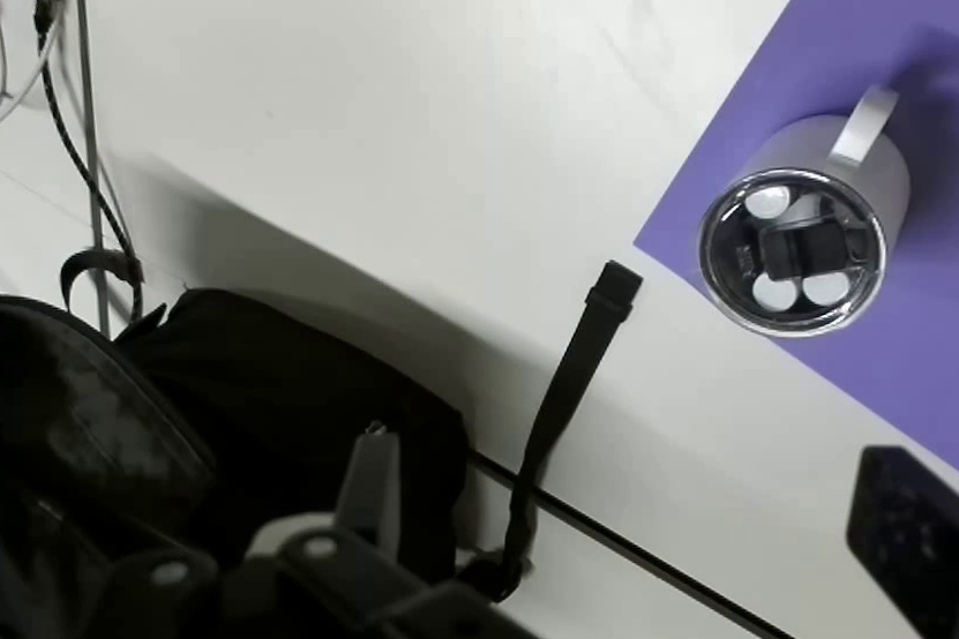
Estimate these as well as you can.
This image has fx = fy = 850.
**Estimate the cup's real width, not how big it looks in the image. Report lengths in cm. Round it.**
8

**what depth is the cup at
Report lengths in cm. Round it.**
38

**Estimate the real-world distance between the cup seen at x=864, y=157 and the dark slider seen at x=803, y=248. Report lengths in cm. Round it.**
5

